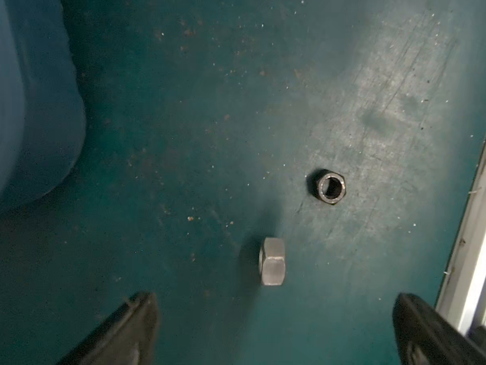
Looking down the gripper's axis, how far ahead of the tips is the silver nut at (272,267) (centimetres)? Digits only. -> 4.0
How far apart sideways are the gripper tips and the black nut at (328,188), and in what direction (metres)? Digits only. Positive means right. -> 0.032
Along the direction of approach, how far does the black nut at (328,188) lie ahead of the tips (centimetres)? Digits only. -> 7.8
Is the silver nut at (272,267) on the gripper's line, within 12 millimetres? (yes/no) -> No.
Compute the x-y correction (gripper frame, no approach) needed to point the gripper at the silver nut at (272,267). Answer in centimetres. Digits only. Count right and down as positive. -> [-0.2, 2.5]
